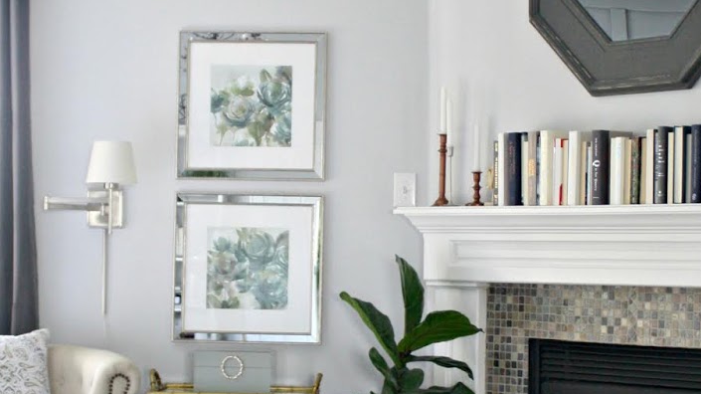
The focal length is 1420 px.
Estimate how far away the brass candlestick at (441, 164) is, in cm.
491.0
